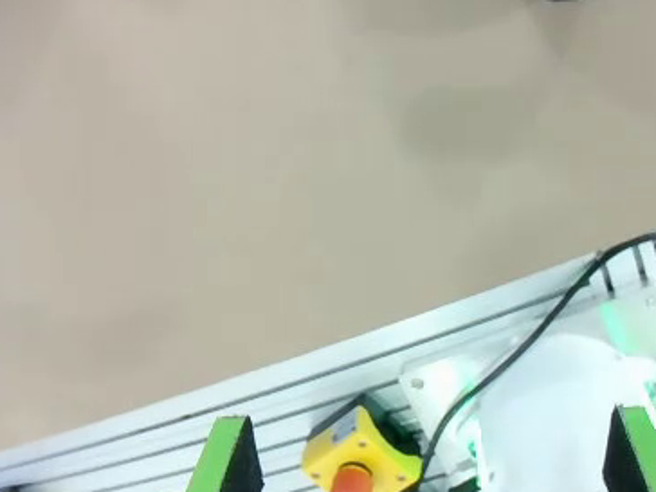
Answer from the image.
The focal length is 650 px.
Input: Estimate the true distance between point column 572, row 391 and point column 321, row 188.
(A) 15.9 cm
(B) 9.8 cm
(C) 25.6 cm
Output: C
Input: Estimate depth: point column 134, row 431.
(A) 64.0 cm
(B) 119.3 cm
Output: A
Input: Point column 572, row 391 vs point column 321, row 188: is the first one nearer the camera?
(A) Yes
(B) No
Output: B
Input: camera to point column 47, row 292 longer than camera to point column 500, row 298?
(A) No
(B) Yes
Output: A
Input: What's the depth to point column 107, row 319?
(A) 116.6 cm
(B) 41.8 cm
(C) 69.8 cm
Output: B
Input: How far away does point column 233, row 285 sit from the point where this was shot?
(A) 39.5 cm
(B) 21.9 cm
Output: A
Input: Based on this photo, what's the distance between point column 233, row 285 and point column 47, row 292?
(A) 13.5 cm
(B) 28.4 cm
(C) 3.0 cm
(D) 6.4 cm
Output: A
